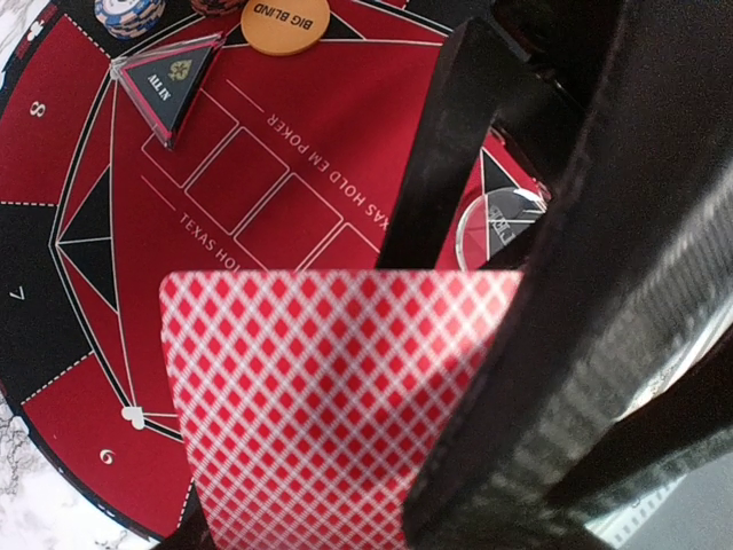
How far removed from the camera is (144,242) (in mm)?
181

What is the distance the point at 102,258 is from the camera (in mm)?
179

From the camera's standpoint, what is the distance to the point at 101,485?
193mm

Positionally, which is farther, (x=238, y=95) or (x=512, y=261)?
(x=238, y=95)

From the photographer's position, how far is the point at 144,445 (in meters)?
0.193

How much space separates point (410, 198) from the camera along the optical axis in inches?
3.09

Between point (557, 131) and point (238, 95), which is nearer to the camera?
point (557, 131)

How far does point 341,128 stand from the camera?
186 mm

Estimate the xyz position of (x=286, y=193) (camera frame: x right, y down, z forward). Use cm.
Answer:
(-4.3, -4.5, 18.7)

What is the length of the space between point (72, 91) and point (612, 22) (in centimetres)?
25.9

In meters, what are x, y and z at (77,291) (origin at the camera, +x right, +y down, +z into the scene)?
(-0.171, 0.005, 0.179)

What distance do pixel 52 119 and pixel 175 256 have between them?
12.6 centimetres

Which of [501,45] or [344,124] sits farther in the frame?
[344,124]

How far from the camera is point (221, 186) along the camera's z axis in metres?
0.183

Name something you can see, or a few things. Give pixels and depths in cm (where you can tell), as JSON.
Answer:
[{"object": "clear dealer disc", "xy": [498, 225]}, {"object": "orange big-blind disc", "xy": [286, 21], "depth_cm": 17.2}, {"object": "all-in triangle", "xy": [172, 83], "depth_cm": 16.8}]

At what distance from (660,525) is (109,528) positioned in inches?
19.22

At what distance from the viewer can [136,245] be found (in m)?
0.180

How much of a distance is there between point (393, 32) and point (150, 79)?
135 mm
